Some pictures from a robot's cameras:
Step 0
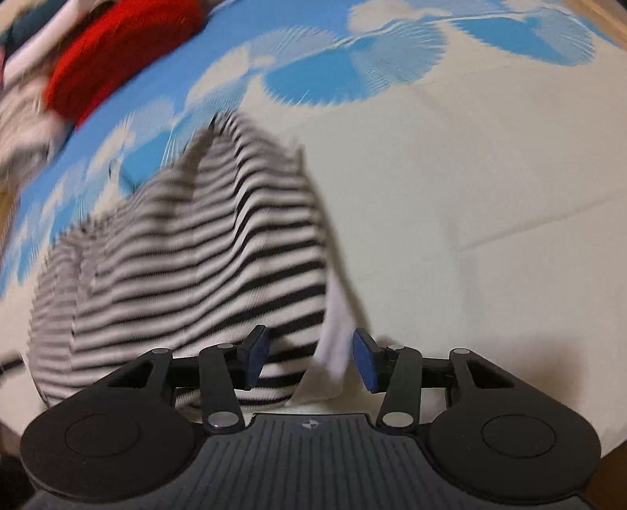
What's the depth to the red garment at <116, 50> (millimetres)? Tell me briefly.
Somewhere near 558 mm.
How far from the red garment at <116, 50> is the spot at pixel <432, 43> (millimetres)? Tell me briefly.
Around 831 mm.
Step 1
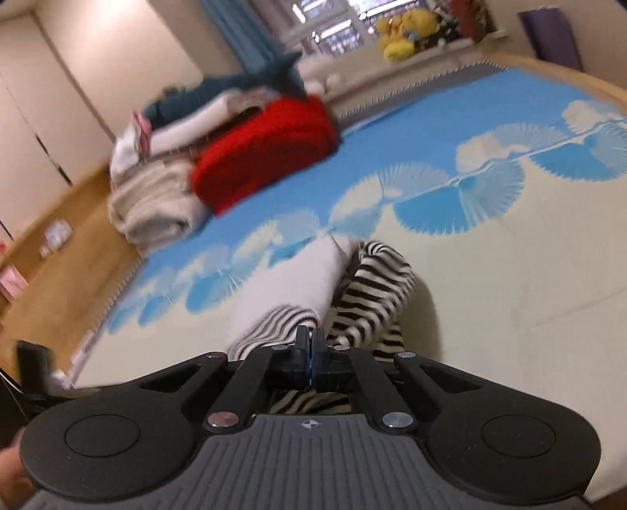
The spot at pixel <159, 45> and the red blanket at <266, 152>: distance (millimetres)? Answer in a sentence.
That's roughly 1115 mm.
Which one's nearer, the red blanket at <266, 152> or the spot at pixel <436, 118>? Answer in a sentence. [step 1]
The spot at pixel <436, 118> sits closer.
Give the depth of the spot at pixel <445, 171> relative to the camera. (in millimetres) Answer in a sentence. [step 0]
The camera is 208 mm from the spot at pixel <445, 171>.
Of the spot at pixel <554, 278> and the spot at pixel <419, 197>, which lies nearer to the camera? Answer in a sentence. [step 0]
The spot at pixel <554, 278> is the nearer one.
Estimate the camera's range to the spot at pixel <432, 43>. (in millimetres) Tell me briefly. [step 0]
Around 278 mm.
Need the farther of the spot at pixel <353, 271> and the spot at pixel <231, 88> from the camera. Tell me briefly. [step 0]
The spot at pixel <231, 88>, I'd say.
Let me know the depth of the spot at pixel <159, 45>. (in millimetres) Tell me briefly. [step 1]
Looks like 1213 mm.
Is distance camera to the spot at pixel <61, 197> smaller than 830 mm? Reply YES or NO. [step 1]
NO
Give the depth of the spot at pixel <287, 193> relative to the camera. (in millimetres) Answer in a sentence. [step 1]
The spot at pixel <287, 193> sits about 956 mm away.
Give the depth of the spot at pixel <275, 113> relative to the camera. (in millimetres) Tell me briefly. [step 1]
Roughly 1022 mm.
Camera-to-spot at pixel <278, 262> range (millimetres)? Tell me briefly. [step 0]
159 mm.
